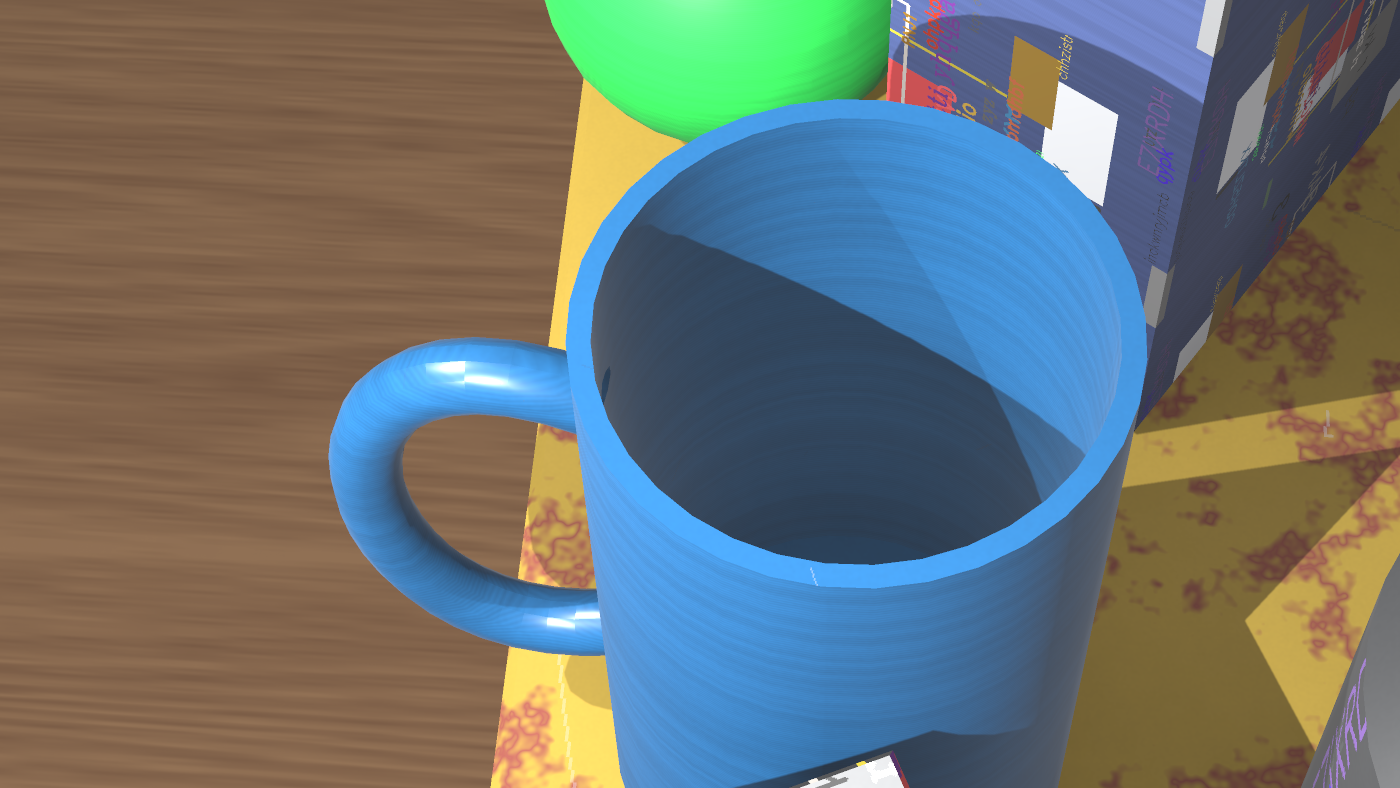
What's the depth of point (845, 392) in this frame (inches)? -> 15.7 inches
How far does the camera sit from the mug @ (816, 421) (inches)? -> 16.0 inches
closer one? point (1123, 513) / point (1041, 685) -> Point (1041, 685)
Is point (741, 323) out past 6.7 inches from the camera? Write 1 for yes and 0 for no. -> 1
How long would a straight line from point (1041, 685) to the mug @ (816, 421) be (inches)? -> 2.7 inches
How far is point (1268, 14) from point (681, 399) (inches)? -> 3.8 inches
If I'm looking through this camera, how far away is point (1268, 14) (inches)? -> 14.8 inches
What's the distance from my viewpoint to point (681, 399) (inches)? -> 15.0 inches
